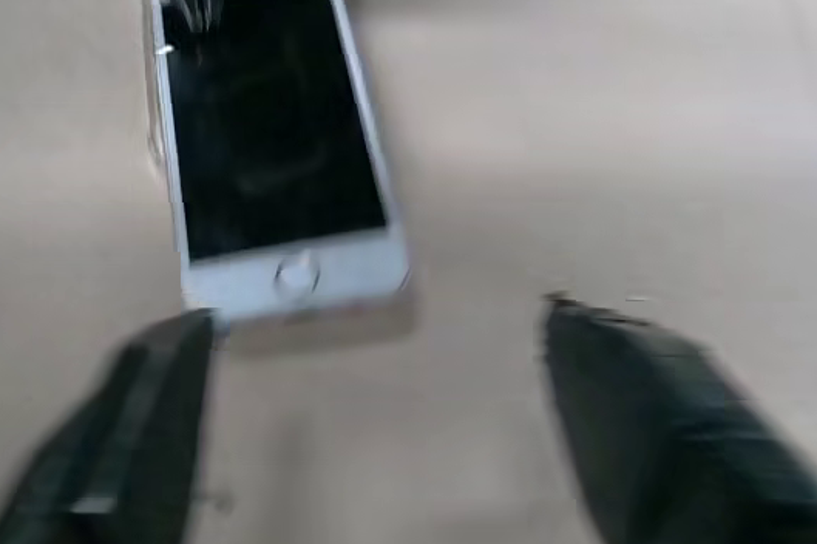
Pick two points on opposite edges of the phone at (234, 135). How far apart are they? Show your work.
Actual span ~ 5.9 cm
Edges: (159, 150), (371, 110)
Apparent span = sqrt((371 - 159)**2 + (150 - 110)**2) = 216 px
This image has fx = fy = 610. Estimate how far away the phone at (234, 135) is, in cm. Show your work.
Depth = focal length * actual span / apparent span = 610 * 5.9 / 216 = 16.7 cm
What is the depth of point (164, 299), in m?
0.158
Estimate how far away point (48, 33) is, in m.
0.177
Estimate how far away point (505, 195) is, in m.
0.177
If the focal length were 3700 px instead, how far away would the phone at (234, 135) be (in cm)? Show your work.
Depth = focal length * actual span / apparent span = 3700 * 5.9 / 216 = 101.1 cm
